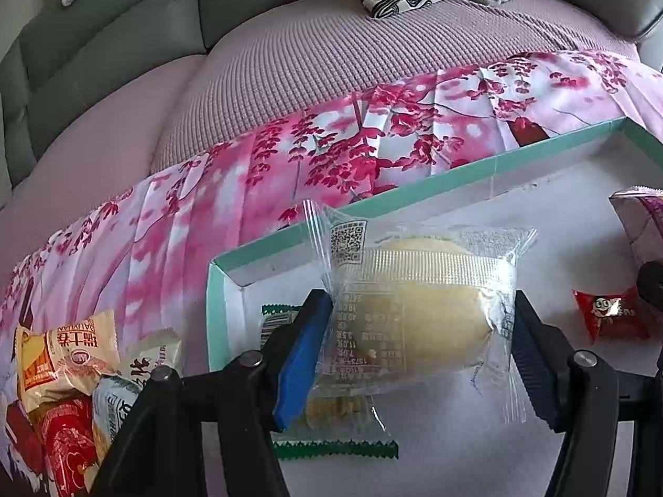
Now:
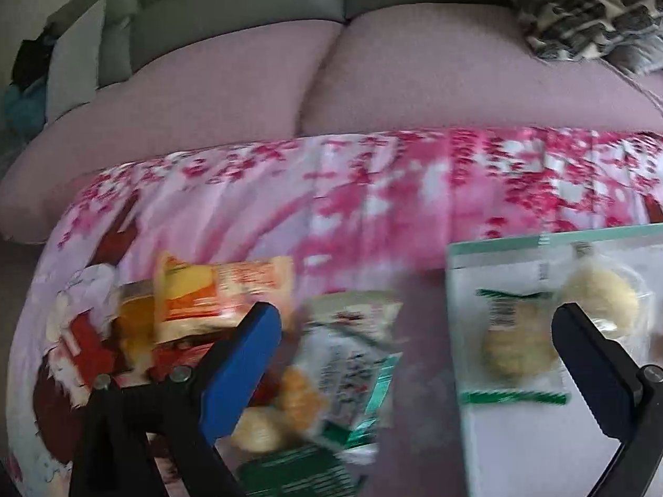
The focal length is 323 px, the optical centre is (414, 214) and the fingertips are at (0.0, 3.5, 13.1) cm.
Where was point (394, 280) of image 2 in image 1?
[185, 313]
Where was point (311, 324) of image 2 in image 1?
[100, 376]
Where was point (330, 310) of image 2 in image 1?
[132, 359]
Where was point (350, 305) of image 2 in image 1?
[142, 351]
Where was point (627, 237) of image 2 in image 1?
[480, 177]
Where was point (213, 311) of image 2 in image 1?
[49, 376]
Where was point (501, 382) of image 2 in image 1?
[296, 429]
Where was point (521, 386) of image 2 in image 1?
[324, 433]
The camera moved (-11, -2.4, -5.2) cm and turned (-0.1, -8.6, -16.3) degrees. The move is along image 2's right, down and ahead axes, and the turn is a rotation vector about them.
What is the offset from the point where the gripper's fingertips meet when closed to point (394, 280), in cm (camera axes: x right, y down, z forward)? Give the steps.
Same point in image 1: (185, 313)
Lens distortion: too large to triangulate
Depth: about 22.5 cm
Right of the camera = (x - centre x) * depth / focal length = (394 - 414) * 22.5 / 323 = -1.4 cm
Down from the camera = (y - centre y) * depth / focal length = (280 - 214) * 22.5 / 323 = 4.6 cm
From the fingertips = (right, down, depth) - fingertips = (-1.4, 4.6, 22.5) - (0.0, 3.5, 13.1) = (-1.4, 1.1, 9.4) cm
Would the fingertips close on that exact spot? no
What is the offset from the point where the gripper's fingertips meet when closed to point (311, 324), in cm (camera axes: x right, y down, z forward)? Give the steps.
Same point in image 1: (100, 376)
Lens distortion: too large to triangulate
Depth: about 16.8 cm
Right of the camera: about -5.8 cm
Down from the camera: about 6.2 cm
From the fingertips = (right, down, depth) - fingertips = (-5.8, 6.2, 16.8) - (0.0, 3.5, 13.1) = (-5.8, 2.7, 3.7) cm
Would the fingertips close on that exact spot? no
